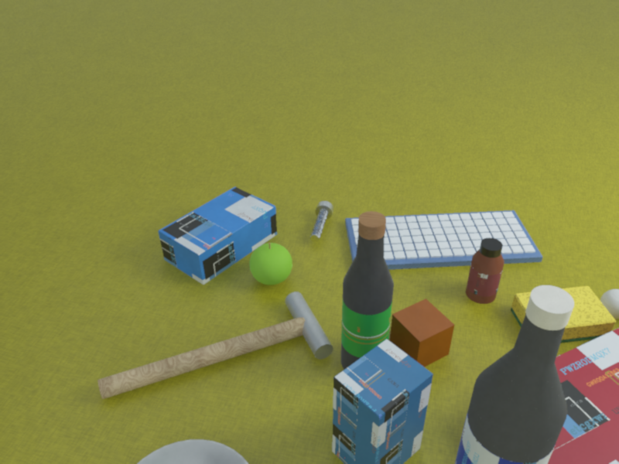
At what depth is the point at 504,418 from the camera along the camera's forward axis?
1.507ft

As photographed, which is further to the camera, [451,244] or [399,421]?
[451,244]

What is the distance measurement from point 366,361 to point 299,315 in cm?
22.0

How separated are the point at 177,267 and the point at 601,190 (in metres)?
0.79

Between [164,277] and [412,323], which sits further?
[164,277]

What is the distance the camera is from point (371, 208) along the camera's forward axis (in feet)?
3.43

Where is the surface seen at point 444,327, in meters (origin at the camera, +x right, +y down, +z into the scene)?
(0.172, 0.122, 0.728)

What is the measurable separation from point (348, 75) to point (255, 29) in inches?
19.94

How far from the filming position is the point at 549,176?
1.12 m

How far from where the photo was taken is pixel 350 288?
25.93 inches

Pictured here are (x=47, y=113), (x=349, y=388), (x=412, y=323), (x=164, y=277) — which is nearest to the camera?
(x=349, y=388)

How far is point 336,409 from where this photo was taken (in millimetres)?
598

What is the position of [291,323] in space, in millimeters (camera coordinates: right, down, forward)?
(-25, 125, 780)

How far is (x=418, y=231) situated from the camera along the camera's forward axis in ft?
3.14

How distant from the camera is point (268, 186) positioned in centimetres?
110.9

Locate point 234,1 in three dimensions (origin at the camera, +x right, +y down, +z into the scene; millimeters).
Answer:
(-284, -879, 2175)

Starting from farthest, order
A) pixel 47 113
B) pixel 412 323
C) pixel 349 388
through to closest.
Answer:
pixel 47 113, pixel 412 323, pixel 349 388

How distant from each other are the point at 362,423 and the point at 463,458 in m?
0.10

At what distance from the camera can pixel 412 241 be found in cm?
94.1

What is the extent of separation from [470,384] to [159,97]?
108.7 centimetres

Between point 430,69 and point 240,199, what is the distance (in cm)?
86.1

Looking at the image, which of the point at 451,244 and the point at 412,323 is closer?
the point at 412,323

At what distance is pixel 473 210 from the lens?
3.393 ft
